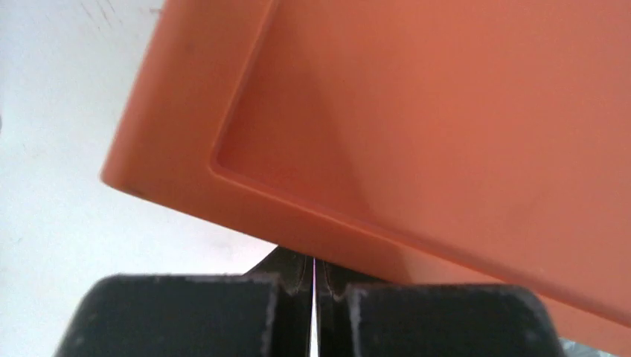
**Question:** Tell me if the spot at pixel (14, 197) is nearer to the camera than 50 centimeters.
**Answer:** Yep.

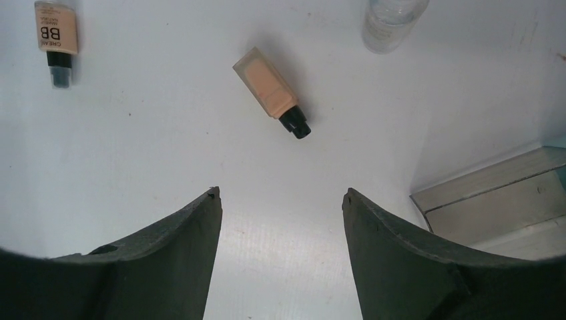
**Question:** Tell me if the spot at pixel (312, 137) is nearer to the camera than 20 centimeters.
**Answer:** Nope.

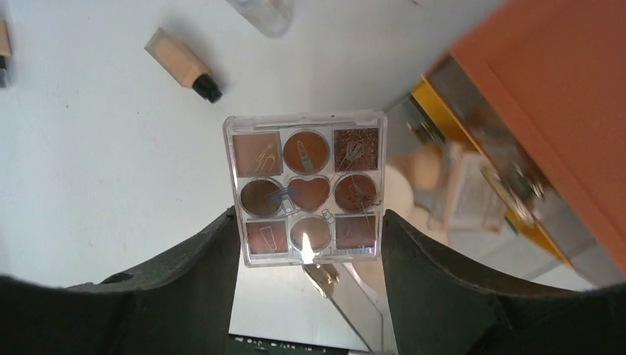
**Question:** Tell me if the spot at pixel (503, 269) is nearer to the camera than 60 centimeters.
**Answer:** Yep.

